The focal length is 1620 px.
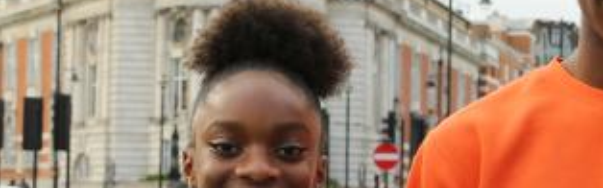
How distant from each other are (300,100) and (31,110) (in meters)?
36.9

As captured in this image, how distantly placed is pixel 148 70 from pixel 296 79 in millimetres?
76372

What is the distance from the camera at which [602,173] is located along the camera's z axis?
338 centimetres

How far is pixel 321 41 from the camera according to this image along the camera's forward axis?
4.09 meters

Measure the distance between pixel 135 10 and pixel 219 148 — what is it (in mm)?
76203

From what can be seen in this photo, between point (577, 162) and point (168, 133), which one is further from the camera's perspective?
point (168, 133)

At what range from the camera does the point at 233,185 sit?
3.81 metres

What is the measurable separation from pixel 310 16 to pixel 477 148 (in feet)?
2.62

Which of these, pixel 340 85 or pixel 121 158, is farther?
pixel 121 158

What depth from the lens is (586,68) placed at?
343 centimetres

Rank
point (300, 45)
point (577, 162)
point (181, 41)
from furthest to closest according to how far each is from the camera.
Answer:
point (181, 41) → point (300, 45) → point (577, 162)

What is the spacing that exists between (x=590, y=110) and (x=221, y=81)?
983mm

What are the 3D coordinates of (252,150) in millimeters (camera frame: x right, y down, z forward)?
(-114, 133, 3825)

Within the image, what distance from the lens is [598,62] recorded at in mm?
3402

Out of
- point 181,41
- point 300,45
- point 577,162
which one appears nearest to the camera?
point 577,162

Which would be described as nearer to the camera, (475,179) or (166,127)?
(475,179)

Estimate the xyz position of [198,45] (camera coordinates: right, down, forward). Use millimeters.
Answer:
(-252, -121, 4036)

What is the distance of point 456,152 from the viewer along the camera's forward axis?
3482 millimetres

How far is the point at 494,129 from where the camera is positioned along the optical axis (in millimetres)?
3467

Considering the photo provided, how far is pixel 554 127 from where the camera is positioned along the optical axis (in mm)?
3417

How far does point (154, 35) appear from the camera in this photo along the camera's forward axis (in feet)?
261

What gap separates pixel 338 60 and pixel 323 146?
0.74 ft

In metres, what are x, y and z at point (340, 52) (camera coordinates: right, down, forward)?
(0.10, -0.11, 4.18)
